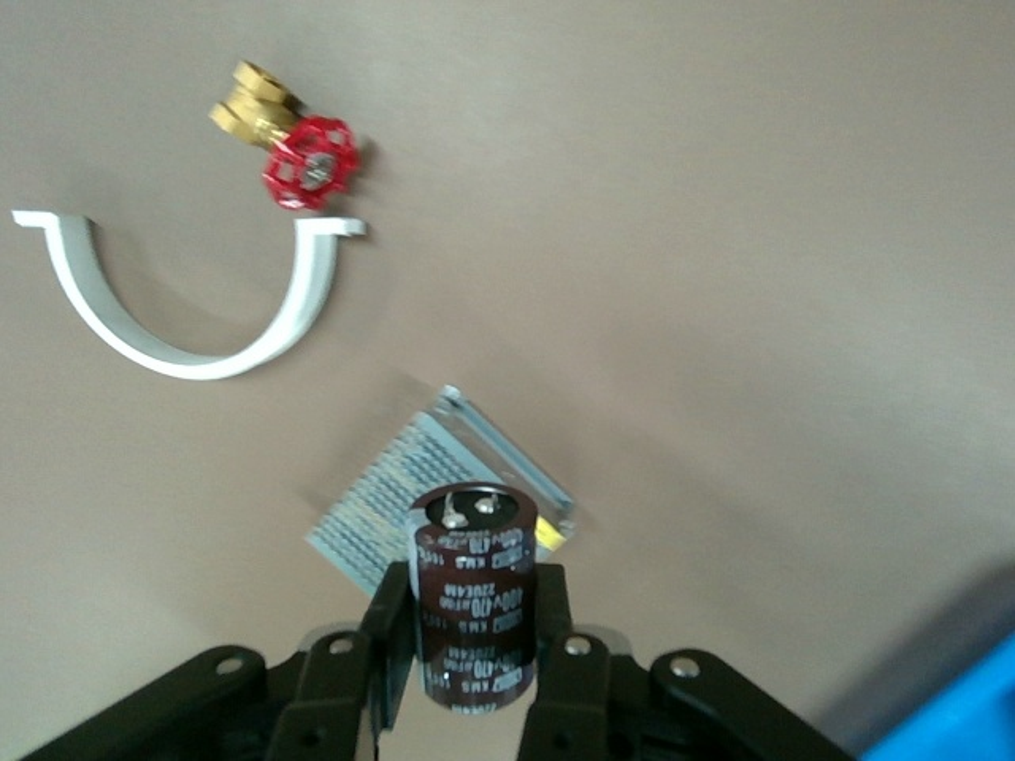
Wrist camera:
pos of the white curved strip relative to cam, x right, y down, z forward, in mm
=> (-254, -88, 349)
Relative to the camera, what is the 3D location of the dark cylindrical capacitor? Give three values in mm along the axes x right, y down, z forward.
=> (-9, 31, 135)
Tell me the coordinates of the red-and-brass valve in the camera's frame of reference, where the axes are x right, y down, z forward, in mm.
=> (-95, -113, 290)
